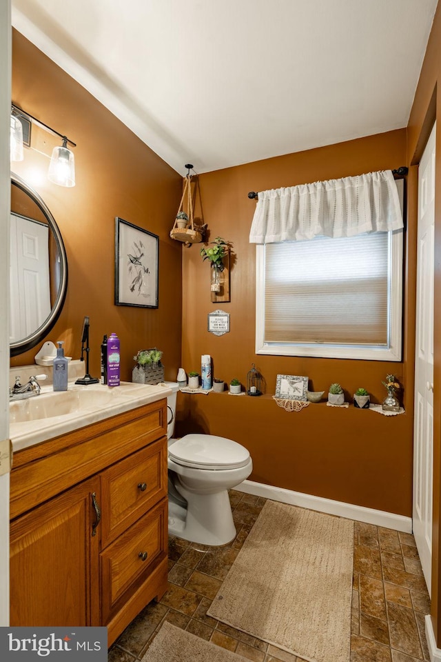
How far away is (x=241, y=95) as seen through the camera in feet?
5.69

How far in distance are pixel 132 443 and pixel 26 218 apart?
3.62ft

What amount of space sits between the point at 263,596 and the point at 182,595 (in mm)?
377

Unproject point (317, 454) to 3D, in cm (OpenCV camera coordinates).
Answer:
(67, 85, 212)

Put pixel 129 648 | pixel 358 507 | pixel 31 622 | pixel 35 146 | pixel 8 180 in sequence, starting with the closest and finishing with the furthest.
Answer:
pixel 8 180, pixel 31 622, pixel 129 648, pixel 35 146, pixel 358 507

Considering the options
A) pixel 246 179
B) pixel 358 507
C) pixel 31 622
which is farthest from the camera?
pixel 246 179

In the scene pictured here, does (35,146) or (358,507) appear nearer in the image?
(35,146)

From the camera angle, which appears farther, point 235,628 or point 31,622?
point 235,628

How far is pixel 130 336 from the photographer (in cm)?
206

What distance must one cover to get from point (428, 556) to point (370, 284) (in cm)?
151

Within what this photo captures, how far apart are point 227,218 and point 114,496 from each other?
83.0 inches

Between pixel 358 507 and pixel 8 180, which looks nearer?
pixel 8 180

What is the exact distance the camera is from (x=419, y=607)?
1367mm

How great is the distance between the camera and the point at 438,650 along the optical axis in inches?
43.6

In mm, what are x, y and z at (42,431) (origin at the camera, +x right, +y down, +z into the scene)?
(-491, 276, 844)

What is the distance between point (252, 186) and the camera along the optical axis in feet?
7.97

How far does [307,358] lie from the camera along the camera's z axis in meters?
2.25

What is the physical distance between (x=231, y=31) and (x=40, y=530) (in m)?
2.04

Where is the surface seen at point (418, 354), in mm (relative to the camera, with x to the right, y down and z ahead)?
(1132, 132, 1750)

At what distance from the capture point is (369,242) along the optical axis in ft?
6.82

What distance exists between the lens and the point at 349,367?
2.13 meters

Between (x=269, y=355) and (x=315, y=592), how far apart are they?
4.57ft

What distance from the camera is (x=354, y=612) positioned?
134 centimetres
